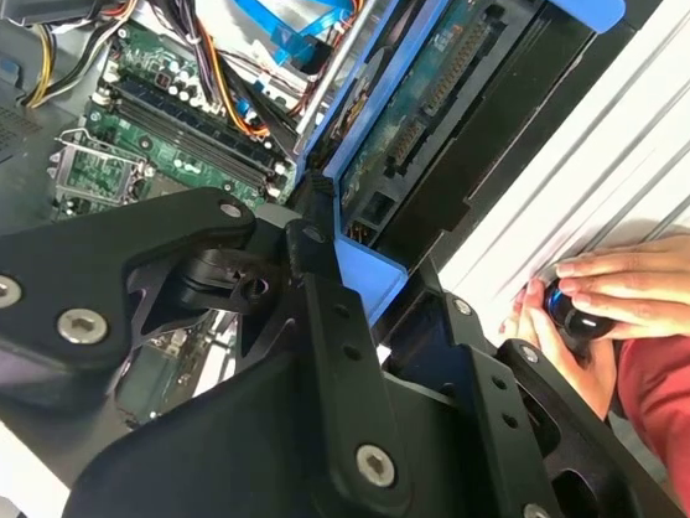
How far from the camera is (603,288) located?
42.1cm

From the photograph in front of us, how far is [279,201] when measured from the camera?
1.370ft

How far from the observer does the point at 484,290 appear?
488 millimetres

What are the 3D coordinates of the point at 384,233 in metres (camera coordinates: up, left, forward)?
(0.007, -0.010, 0.130)

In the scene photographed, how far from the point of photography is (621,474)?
92 millimetres

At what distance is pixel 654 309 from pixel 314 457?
0.426 m

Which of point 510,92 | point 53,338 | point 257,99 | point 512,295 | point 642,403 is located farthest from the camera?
point 642,403

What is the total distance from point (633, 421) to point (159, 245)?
0.861 meters

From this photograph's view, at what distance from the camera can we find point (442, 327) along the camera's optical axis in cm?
11.5

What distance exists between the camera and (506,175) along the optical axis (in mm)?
242

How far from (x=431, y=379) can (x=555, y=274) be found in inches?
15.76

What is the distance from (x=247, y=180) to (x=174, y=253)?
0.325 m

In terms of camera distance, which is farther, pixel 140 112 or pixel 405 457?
pixel 140 112

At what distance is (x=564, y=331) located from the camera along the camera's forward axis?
1.503 ft

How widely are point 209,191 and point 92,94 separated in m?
0.346

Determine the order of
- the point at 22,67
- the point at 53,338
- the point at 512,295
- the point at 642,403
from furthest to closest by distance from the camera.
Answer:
the point at 642,403, the point at 512,295, the point at 22,67, the point at 53,338

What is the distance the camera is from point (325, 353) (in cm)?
7.7

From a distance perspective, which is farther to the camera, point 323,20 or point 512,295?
point 512,295

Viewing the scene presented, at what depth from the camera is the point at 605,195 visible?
17.13 inches

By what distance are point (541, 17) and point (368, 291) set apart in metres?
0.073

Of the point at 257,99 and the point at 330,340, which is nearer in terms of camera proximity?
the point at 330,340

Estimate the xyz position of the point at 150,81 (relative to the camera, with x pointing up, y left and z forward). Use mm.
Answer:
(137, 150, 370)

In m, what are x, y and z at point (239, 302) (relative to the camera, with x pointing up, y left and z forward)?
(-0.009, 0.023, 0.106)
